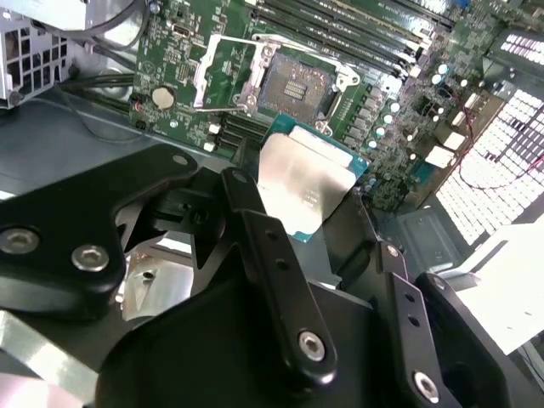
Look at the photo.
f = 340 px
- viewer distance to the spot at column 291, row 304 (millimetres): 68
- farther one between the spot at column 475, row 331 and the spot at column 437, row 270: spot at column 437, row 270
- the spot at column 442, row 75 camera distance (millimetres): 298
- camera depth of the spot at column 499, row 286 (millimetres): 257
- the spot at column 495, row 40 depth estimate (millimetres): 280
